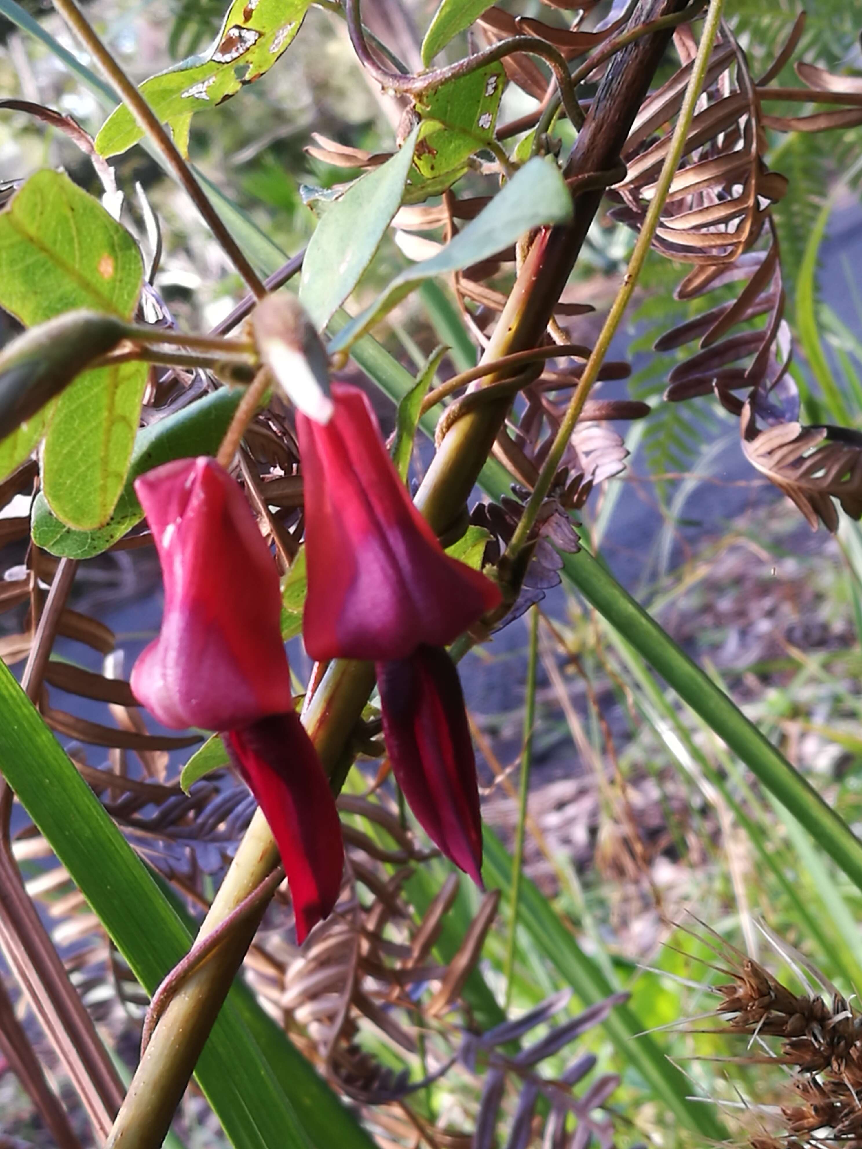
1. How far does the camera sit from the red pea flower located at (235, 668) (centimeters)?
Close to 12.8cm.
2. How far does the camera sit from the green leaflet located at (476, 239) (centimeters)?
Close to 11.3cm.
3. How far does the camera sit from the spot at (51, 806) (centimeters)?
Close to 18.0cm.
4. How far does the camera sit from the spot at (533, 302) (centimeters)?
Close to 16.6cm.
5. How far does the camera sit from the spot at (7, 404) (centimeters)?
Close to 10.8cm.
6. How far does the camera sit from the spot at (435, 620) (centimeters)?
Close to 12.8cm.
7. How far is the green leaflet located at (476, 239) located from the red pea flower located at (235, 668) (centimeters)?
Around 4.1cm.
